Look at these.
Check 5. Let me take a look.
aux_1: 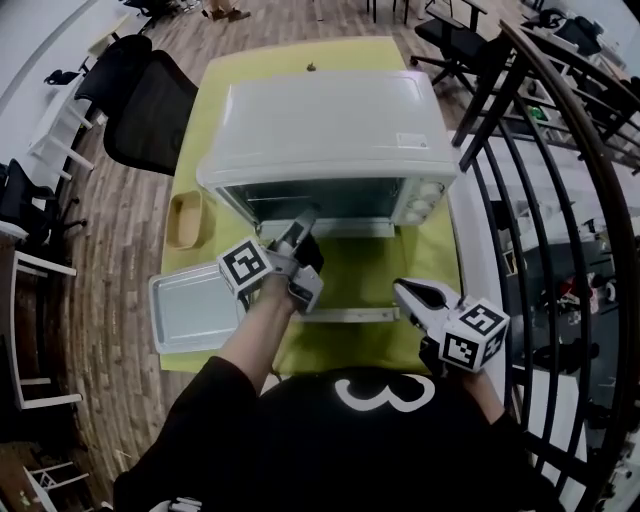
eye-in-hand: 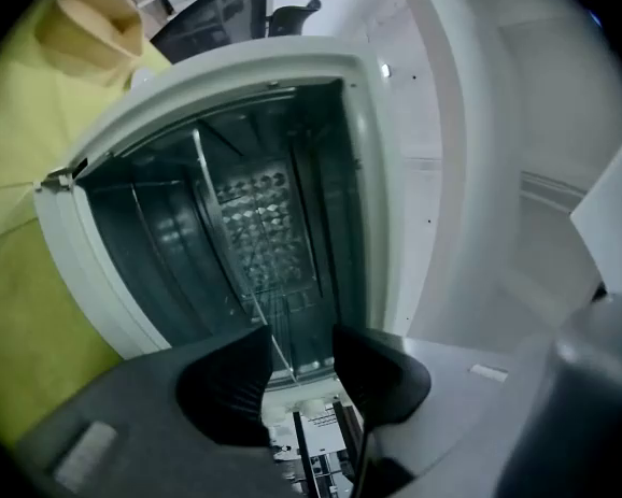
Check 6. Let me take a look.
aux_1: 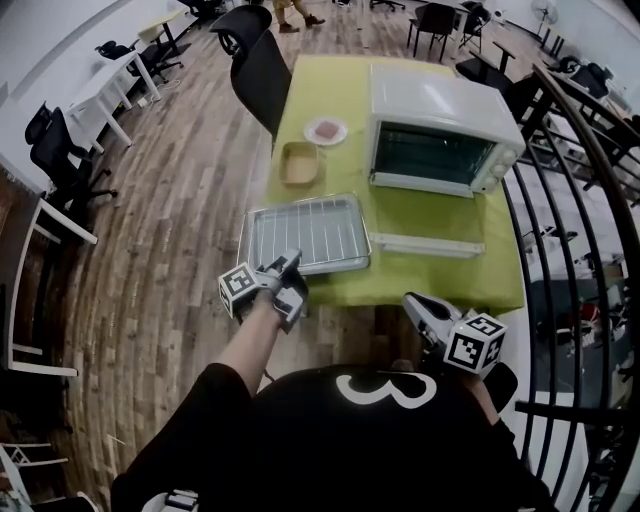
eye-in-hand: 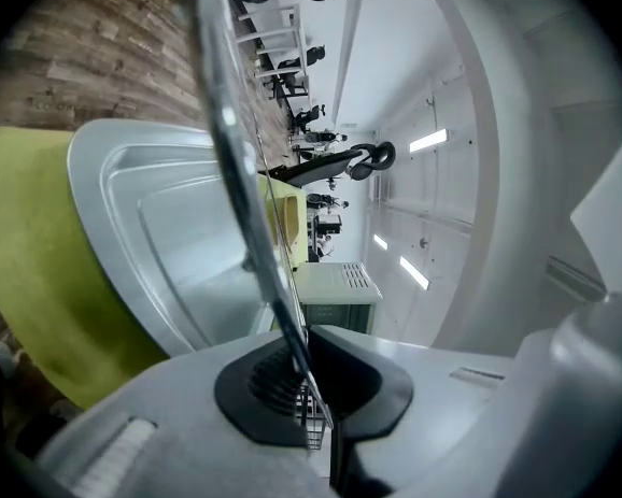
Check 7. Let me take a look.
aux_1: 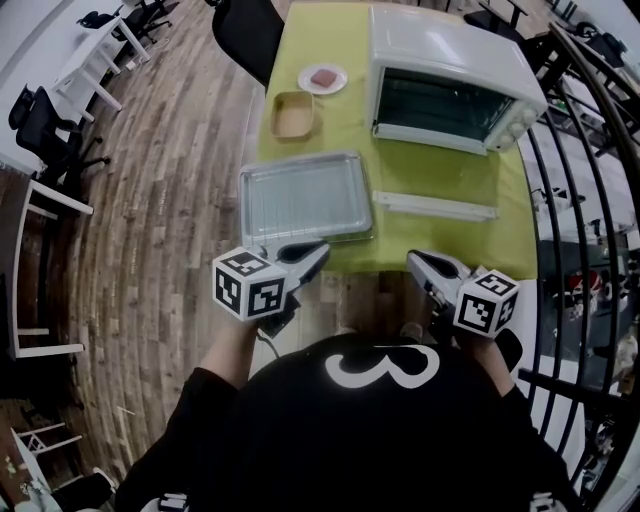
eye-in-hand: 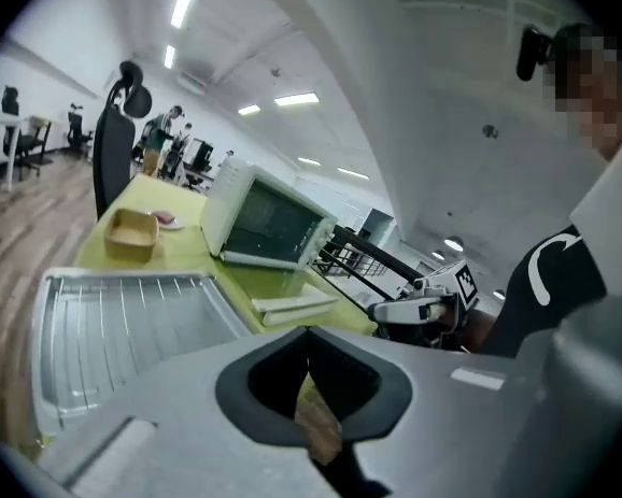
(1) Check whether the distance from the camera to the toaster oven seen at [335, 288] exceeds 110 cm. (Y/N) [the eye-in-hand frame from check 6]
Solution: N
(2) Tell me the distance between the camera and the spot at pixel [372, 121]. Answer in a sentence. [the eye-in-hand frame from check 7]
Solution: In camera coordinates, the spot at pixel [372, 121] has a depth of 144.5 cm.
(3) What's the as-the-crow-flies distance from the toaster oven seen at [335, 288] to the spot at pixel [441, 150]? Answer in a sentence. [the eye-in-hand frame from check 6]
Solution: Measured in 3D, the distance from the toaster oven seen at [335, 288] to the spot at pixel [441, 150] is 380.2 cm.
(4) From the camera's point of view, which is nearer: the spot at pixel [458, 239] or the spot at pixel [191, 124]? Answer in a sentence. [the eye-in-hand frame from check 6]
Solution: For the spot at pixel [458, 239] versus the spot at pixel [191, 124], closer to the camera is the spot at pixel [191, 124].
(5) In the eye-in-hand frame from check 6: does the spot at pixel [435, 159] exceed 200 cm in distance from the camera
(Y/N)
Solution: Y
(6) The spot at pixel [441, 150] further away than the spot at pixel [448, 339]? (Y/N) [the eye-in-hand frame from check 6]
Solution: Y
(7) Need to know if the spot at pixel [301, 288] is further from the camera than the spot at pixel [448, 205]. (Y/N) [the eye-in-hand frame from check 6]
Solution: N
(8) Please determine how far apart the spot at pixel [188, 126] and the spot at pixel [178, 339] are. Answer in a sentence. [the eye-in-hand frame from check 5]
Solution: The actual distance between the spot at pixel [188, 126] and the spot at pixel [178, 339] is close to 21.0 cm.
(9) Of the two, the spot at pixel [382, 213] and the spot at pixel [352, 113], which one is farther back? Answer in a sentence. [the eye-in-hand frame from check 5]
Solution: Ranking the spot at pixel [382, 213] and the spot at pixel [352, 113] by depth, the farther comes out as the spot at pixel [382, 213].
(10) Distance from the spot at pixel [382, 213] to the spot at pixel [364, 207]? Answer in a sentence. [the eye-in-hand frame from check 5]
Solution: The actual distance between the spot at pixel [364, 207] and the spot at pixel [382, 213] is close to 1.4 cm.
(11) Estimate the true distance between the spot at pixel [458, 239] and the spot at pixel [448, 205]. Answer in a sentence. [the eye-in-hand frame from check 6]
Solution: distance from the spot at pixel [458, 239] to the spot at pixel [448, 205] is roughly 69.6 cm
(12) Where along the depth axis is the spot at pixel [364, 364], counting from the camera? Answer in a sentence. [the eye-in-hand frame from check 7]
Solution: The spot at pixel [364, 364] lies at roughly 5.6 cm from the camera.
